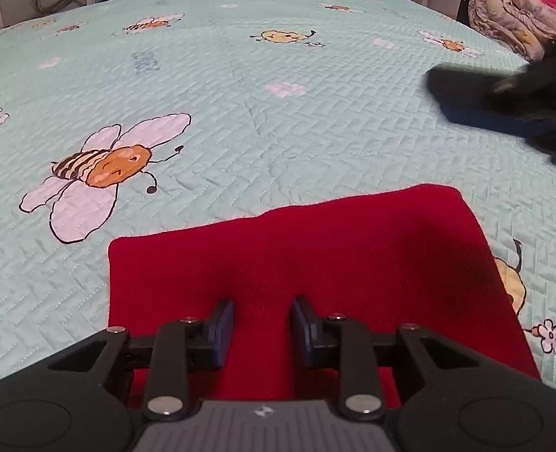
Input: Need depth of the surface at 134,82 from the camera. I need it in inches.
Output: approximately 17.0 inches
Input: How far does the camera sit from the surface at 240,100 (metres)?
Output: approximately 0.395 metres
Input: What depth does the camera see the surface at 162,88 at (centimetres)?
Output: approximately 41.6 centimetres
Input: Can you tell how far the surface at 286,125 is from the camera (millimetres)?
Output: approximately 361 millimetres
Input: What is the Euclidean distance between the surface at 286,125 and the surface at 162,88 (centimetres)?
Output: approximately 19.2 centimetres
